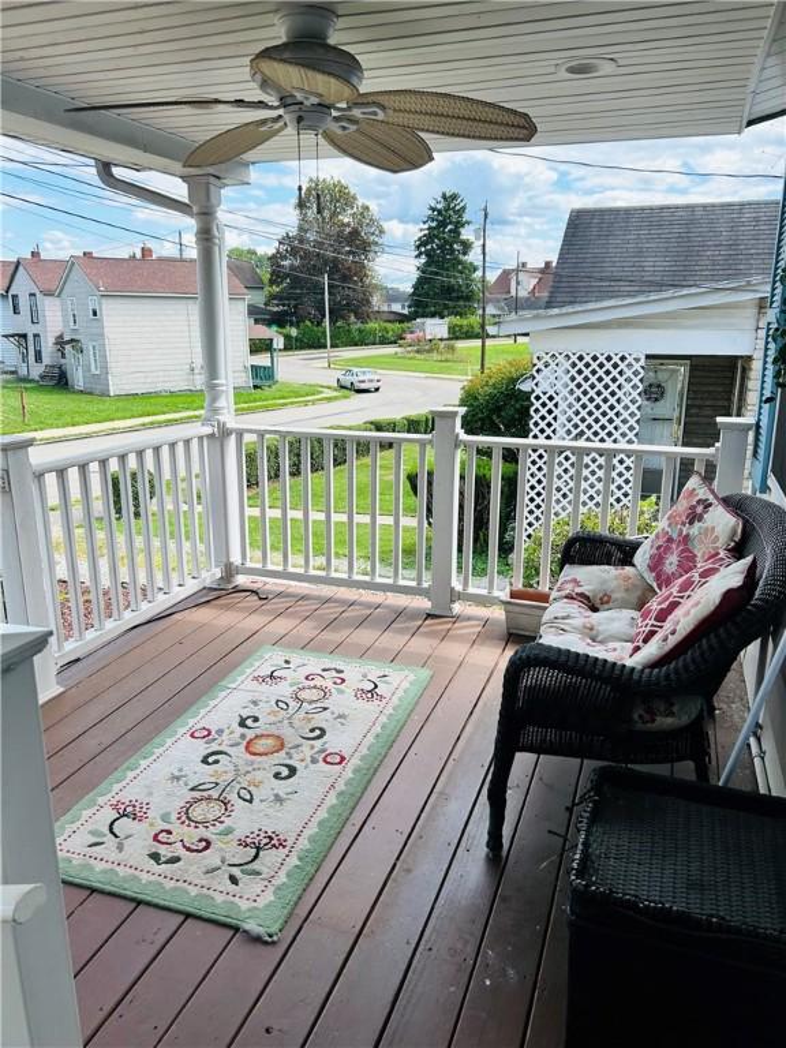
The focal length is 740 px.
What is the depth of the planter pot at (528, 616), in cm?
348.8
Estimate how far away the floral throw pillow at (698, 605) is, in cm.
188.4
